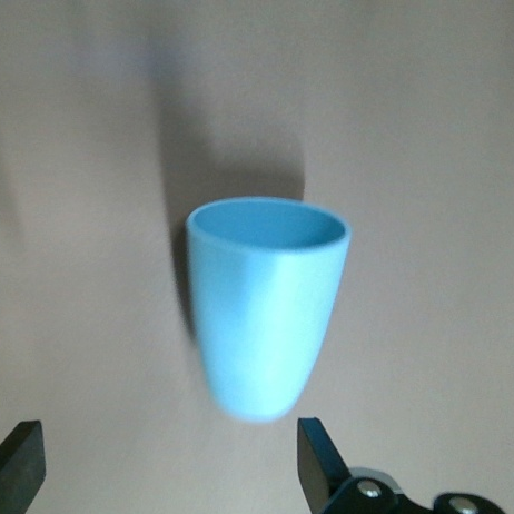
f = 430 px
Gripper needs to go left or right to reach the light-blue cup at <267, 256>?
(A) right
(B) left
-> (A) right
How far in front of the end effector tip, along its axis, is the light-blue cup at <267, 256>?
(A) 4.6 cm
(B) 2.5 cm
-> (B) 2.5 cm
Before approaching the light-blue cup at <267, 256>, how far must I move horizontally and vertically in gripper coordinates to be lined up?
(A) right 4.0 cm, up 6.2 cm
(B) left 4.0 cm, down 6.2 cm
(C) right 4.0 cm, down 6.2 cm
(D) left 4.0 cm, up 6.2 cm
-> (A) right 4.0 cm, up 6.2 cm
